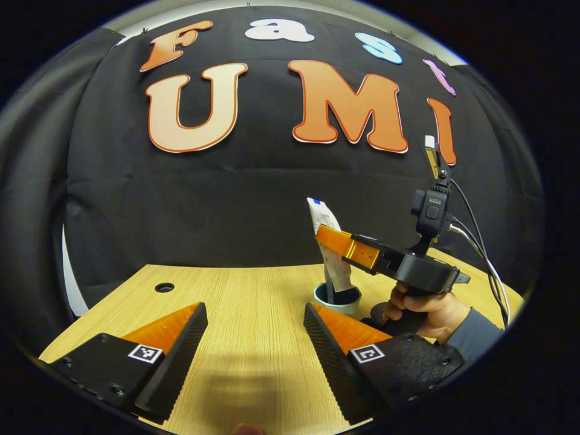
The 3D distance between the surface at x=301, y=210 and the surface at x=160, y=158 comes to 45 cm.
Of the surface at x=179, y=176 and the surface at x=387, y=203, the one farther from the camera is the surface at x=387, y=203.
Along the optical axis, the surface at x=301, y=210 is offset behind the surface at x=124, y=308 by 26 cm.
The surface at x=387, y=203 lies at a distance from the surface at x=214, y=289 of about 59 cm.
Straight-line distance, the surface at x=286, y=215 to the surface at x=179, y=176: 33 cm.
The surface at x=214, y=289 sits 44 cm from the camera.
